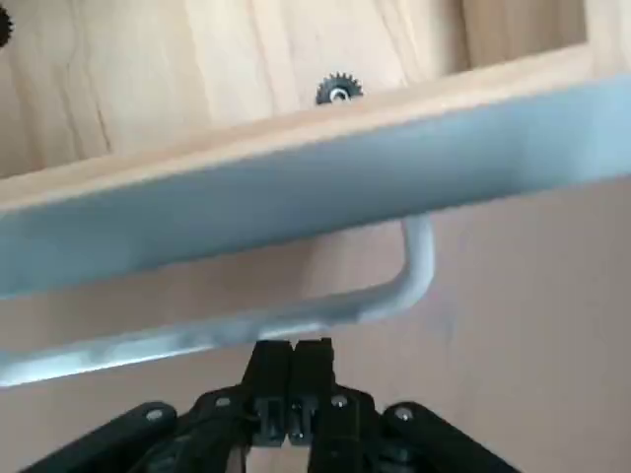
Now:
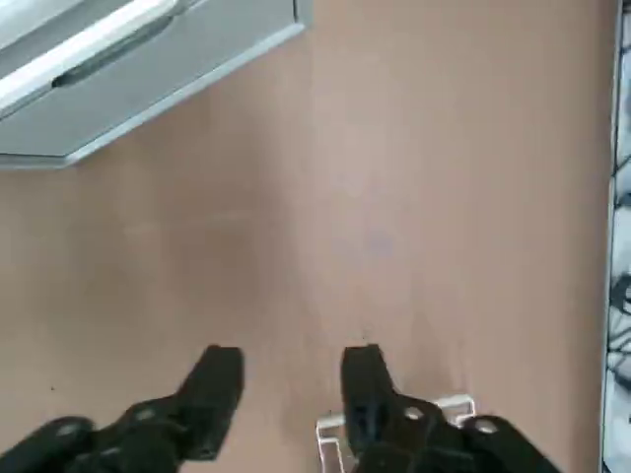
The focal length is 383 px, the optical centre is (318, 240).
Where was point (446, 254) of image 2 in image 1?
[520, 355]
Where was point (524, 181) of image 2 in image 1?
out of view
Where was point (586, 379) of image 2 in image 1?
out of view
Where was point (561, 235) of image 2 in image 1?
out of view
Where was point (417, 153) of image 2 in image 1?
[524, 217]
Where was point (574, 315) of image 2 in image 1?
out of view
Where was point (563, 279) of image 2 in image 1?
out of view
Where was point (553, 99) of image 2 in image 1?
out of view
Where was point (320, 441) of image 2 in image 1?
out of view
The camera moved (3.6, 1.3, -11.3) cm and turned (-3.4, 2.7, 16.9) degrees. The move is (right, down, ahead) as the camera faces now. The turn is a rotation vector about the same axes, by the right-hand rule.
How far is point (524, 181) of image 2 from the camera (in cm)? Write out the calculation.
Same point in image 1: out of view, so can't triangulate
Depth by eye ~ 49.1 cm
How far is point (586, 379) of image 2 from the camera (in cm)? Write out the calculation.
Same point in image 1: out of view, so can't triangulate
Depth by eye ~ 55.0 cm
